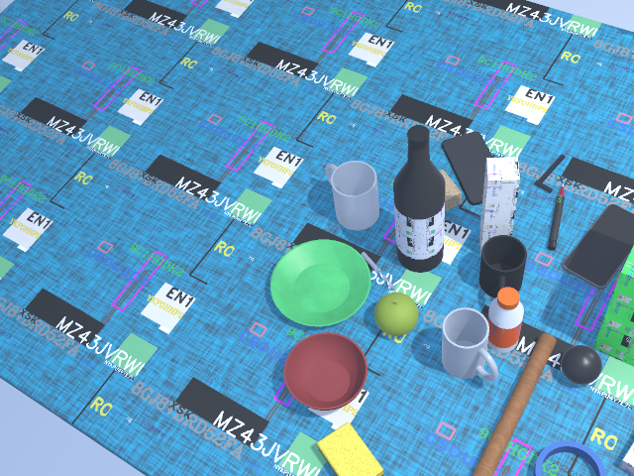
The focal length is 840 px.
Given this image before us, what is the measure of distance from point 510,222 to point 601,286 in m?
0.17

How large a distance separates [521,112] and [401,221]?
41.1 centimetres

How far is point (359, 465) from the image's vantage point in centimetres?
118.6

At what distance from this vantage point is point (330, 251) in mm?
1404

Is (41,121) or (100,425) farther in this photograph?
(41,121)

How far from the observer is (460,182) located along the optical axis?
1.46 metres

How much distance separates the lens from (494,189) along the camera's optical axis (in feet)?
4.06

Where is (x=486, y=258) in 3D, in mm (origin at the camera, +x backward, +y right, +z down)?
(-1341, 268, 32)

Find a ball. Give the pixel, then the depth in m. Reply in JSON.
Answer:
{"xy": [581, 364], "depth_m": 1.205}

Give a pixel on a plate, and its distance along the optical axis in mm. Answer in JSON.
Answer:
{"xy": [320, 283], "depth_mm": 1383}

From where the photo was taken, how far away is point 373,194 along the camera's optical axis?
1382 mm

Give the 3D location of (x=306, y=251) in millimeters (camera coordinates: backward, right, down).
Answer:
(-1406, -17, 22)

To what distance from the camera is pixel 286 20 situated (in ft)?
5.75

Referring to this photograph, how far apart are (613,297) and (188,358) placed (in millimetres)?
642

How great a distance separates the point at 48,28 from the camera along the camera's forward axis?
182.6 cm

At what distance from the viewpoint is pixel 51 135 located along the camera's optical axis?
164.4 centimetres

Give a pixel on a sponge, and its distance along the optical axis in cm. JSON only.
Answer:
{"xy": [349, 453], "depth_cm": 119.7}

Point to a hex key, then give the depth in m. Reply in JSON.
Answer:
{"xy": [548, 174], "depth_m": 1.452}

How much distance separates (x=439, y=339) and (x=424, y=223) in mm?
186
